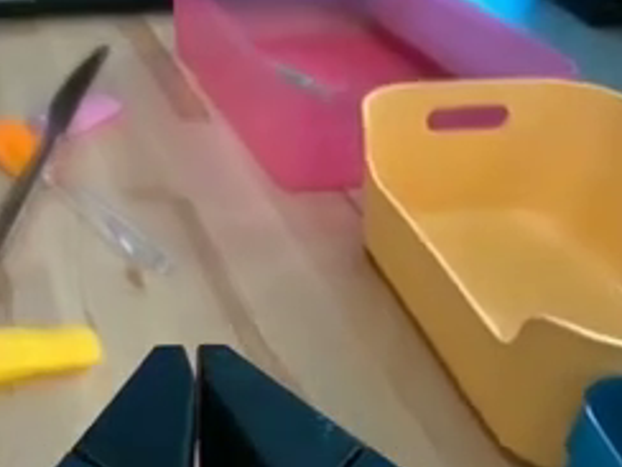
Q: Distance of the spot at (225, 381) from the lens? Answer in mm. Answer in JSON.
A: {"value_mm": 93}
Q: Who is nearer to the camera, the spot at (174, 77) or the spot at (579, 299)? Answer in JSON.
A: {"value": "spot at (579, 299)"}
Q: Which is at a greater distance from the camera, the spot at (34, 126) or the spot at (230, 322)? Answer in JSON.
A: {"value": "spot at (34, 126)"}
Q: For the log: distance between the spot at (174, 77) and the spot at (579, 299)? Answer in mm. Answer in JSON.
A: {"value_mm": 320}
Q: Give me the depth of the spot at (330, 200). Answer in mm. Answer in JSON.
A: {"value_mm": 496}
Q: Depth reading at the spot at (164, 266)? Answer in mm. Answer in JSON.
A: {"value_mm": 415}
